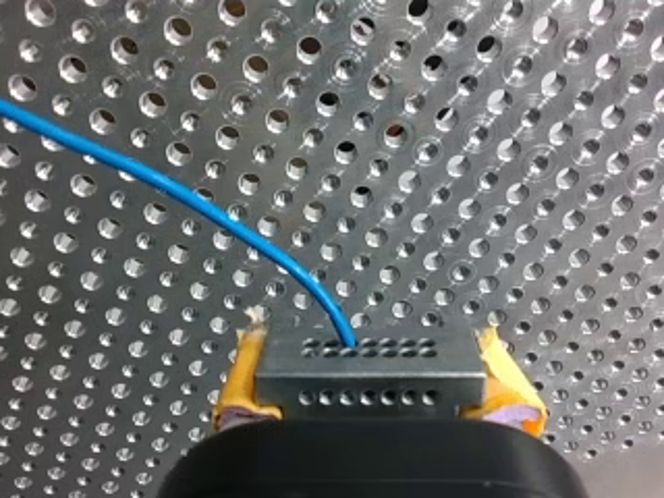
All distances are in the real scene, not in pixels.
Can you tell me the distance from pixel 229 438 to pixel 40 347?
23.8cm

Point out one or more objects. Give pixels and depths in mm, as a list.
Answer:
- connector [372, 378]: 108 mm
- perforated table [588, 156]: 244 mm

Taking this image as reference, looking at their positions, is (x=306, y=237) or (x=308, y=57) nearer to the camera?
(x=308, y=57)

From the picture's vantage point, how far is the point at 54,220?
0.255 metres

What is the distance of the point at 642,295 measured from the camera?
28.0 centimetres

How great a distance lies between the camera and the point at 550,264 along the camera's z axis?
270mm

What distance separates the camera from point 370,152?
24.2 cm

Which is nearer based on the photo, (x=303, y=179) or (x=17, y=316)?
(x=303, y=179)

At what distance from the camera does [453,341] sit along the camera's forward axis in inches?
4.62

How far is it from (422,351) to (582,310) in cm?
19.6

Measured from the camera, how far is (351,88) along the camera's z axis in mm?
229

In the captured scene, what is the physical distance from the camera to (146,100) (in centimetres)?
23.2

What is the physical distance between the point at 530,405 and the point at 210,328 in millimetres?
196

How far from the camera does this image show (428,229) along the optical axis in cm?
26.0

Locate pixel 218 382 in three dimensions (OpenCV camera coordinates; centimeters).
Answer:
(-5.4, 6.4, 30.2)

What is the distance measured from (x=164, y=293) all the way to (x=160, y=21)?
11.3 cm

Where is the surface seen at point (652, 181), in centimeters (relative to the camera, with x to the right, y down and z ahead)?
(13.0, -2.7, 25.0)
